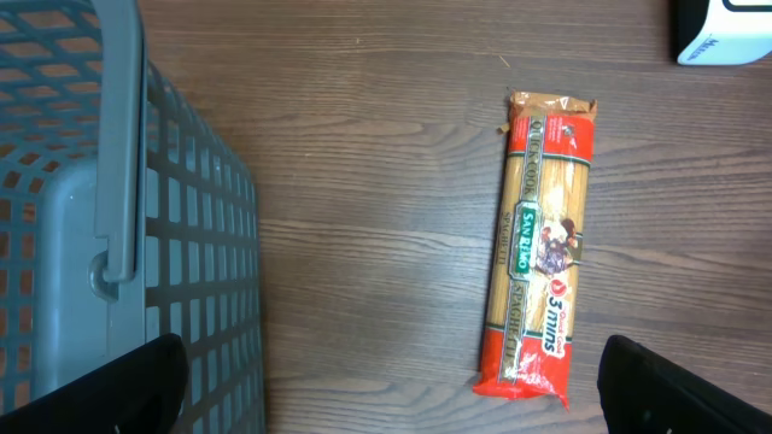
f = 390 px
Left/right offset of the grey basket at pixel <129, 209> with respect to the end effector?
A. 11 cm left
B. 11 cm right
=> A.
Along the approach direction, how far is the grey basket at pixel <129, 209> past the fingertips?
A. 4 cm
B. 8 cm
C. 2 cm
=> B.
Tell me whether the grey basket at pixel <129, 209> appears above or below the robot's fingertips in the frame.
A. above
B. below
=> A.
